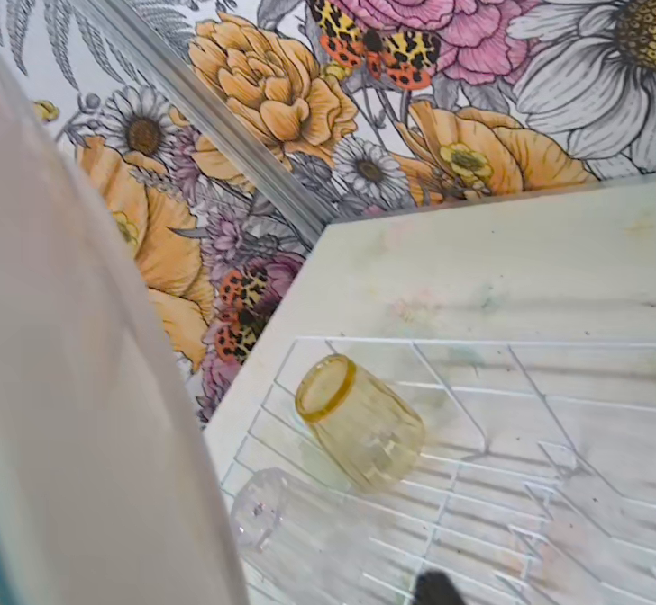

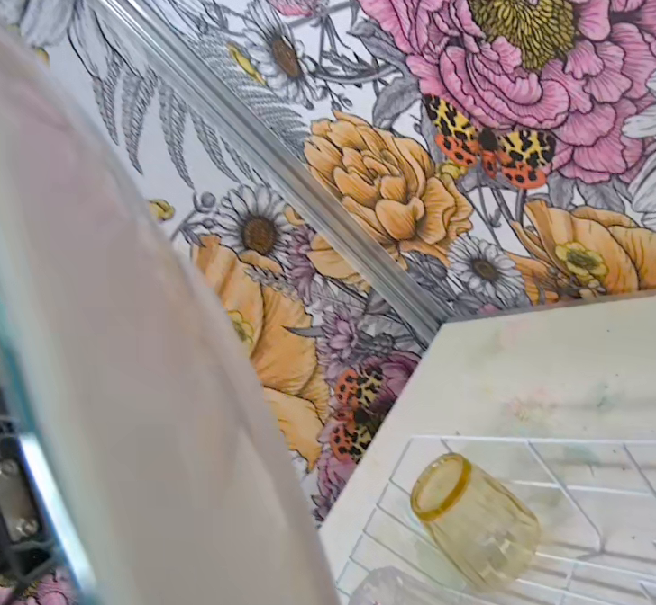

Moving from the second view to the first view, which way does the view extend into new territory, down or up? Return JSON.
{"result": "down"}
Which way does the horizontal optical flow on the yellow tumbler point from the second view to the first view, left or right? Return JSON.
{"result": "left"}
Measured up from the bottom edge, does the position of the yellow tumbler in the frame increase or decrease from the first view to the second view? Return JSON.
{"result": "decrease"}
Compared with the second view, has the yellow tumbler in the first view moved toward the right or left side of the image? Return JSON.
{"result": "left"}
